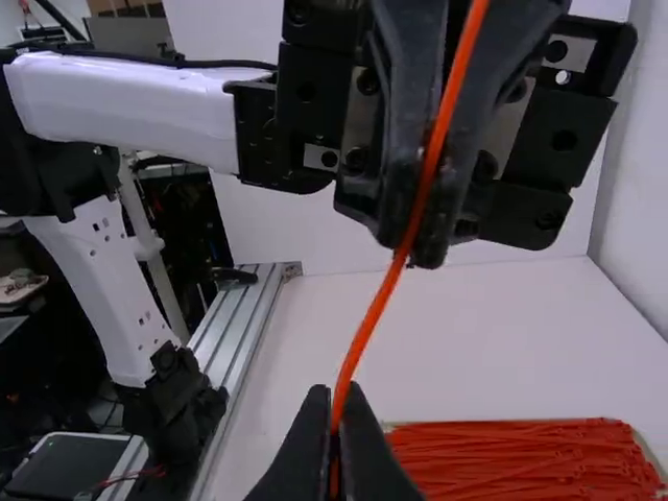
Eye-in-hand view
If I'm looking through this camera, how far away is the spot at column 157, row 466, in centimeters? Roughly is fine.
The camera is 49 centimeters from the spot at column 157, row 466.

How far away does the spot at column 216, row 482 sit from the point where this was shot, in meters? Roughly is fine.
The camera is 0.52 meters from the spot at column 216, row 482.

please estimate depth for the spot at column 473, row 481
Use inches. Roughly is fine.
Close to 18 inches.

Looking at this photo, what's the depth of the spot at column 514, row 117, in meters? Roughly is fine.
It's about 0.11 meters away.

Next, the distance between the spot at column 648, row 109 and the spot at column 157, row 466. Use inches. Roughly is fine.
The distance is about 36 inches.

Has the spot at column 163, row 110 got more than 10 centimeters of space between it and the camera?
Yes.

